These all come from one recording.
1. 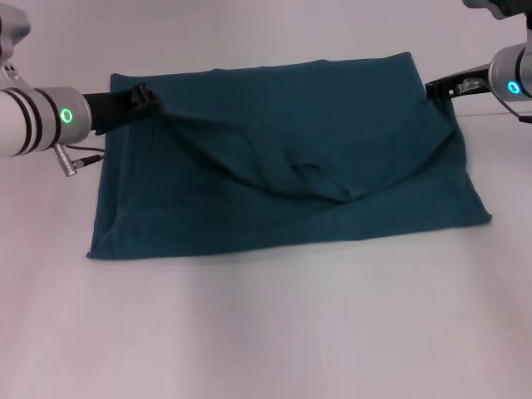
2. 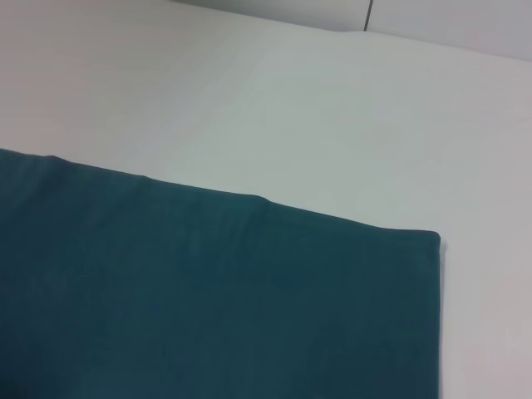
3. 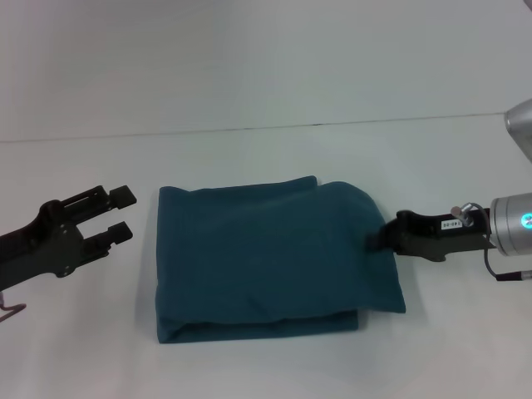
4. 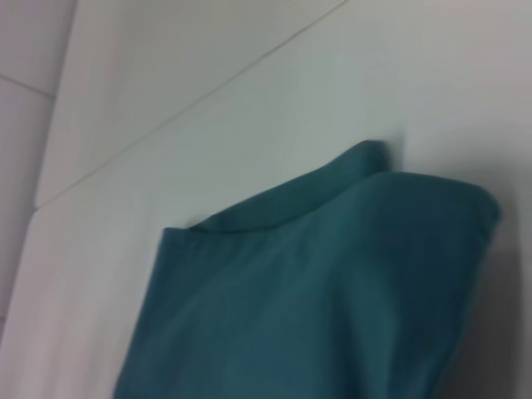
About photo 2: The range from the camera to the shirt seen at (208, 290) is 366 millimeters.
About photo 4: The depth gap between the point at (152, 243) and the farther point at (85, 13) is 442 millimeters.
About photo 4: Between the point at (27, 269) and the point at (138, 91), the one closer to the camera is the point at (138, 91).
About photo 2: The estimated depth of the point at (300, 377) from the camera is 321 millimeters.
